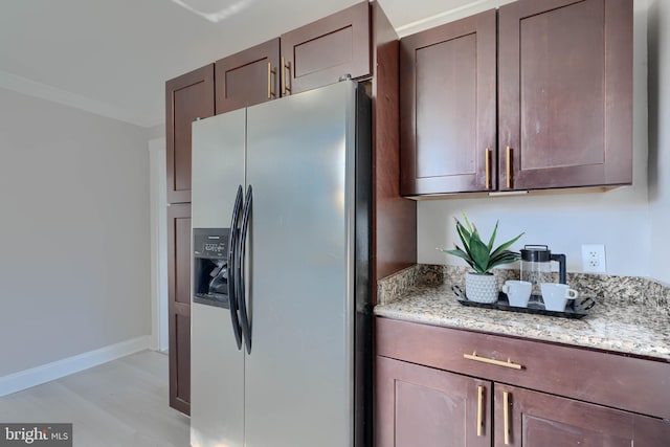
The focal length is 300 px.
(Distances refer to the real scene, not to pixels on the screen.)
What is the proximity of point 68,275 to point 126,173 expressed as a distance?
107 centimetres

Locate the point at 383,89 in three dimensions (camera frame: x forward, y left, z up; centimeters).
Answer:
(132, -21, 58)

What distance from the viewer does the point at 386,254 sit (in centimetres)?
138

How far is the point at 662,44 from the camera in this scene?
3.90 ft

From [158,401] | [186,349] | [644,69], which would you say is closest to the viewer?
[644,69]

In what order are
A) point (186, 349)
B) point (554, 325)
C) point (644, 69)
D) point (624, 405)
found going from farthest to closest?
point (186, 349), point (644, 69), point (554, 325), point (624, 405)

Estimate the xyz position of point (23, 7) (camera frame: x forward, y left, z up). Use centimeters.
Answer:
(160, 164, 113)

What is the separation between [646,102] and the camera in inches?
50.7

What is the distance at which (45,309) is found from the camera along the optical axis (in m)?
2.54

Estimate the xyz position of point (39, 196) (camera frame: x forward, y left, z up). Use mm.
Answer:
(2488, 2415, 222)

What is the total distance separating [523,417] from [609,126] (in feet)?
3.51

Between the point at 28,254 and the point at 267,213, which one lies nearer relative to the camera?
the point at 267,213

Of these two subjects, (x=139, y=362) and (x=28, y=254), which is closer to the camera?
(x=28, y=254)

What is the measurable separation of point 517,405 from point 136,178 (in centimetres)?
359

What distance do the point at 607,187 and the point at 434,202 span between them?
74 cm

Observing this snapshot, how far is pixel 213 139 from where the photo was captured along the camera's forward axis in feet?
4.87

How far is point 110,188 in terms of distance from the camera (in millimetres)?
2957

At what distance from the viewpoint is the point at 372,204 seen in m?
1.28

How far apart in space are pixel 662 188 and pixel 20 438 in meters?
3.54

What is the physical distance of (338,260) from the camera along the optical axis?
113 centimetres

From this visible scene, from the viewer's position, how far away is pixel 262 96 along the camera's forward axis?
1.57 m

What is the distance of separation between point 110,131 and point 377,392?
331 cm

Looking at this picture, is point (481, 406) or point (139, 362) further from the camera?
point (139, 362)
